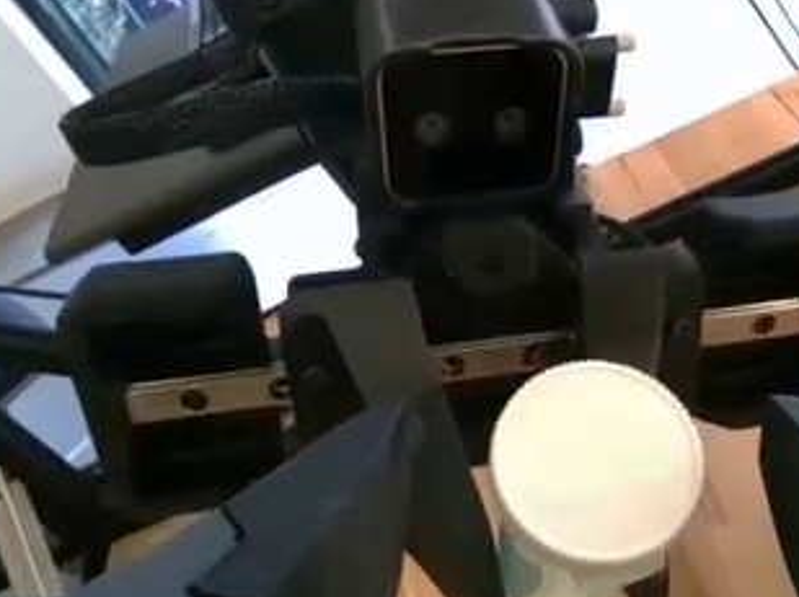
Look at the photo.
Operator: the white cap at (598, 458) how wide
Reply in plain English.
Robot: Somewhere near 0.027 meters.
Operator: Let me know the depth of the white cap at (598, 458). Reply in plain English.
Robot: 0.107 meters.
